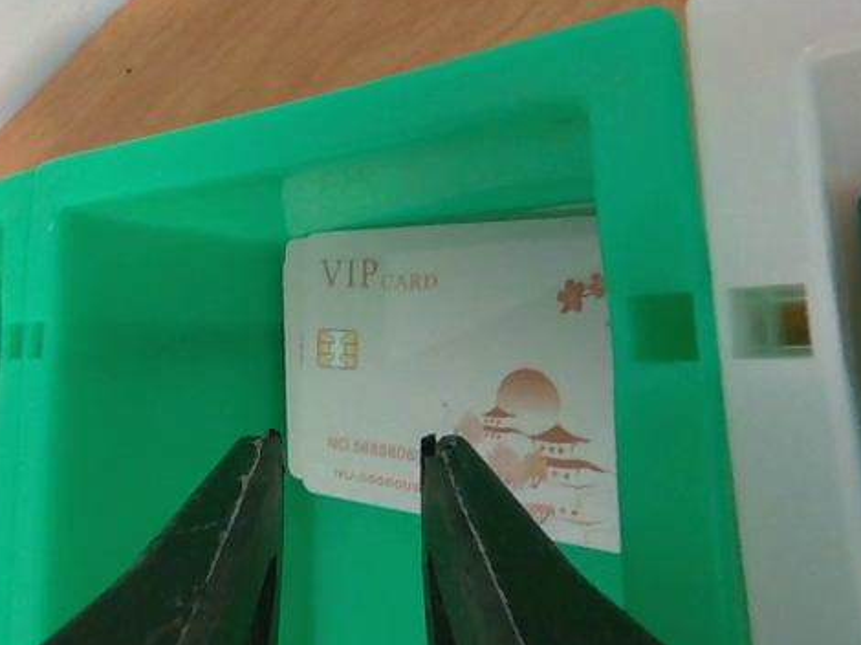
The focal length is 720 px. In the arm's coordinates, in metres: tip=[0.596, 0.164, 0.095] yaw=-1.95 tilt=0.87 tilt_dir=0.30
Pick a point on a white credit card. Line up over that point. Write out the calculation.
White credit card: at (458, 328)
Where the gripper would land: (527, 434)
Gap right in the image ≈ -0.014 m
Gap up in the image ≈ 0.020 m
Image right, in the arm's axes = (cos(yaw), sin(yaw)) = (cos(-1.95), sin(-1.95)) = (-0.370, -0.929)
Image up, in the arm's axes = (-sin(yaw), cos(yaw)) = (0.929, -0.370)
Move = gap right × image right + gap up × image up = -0.014 × (-0.370, -0.929) + 0.020 × (0.929, -0.370) = (0.024, 0.006) m
Goal = tip + move = (0.596, 0.164) + (0.024, 0.006) = (0.620, 0.170) m
Length of the move = √(0.024² + 0.006²) = 0.025 m
Lined up already (within 0.02 m)? 0.025 ≥ 0.02, so no
